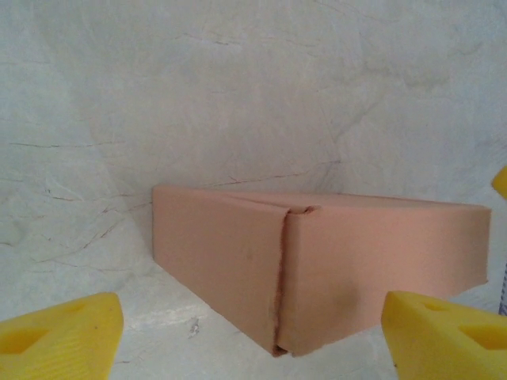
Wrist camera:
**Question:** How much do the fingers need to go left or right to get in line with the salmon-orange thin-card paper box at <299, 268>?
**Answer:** Right: 1.3 cm.

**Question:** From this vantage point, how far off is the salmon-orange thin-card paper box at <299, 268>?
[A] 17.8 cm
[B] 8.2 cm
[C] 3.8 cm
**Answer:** [B] 8.2 cm

